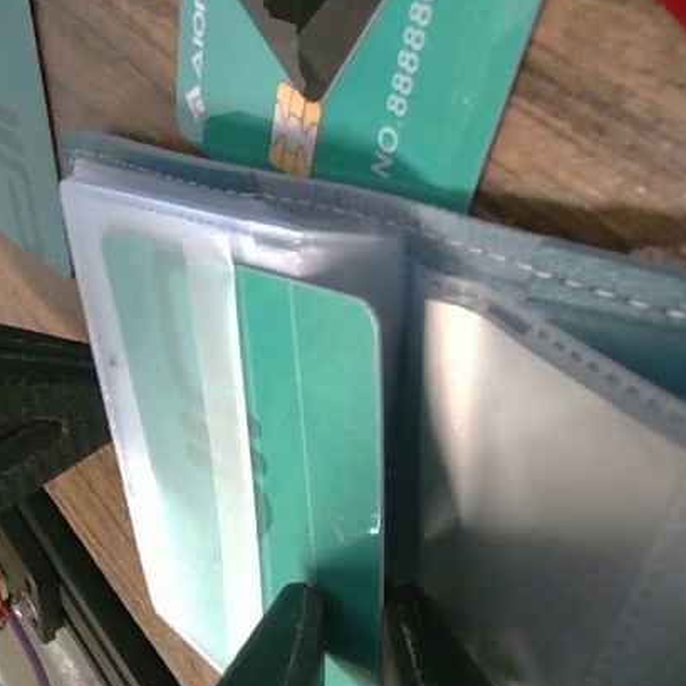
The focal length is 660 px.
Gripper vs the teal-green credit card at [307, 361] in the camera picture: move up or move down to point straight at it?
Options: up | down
up

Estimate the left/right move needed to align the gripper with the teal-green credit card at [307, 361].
left 0.5 cm

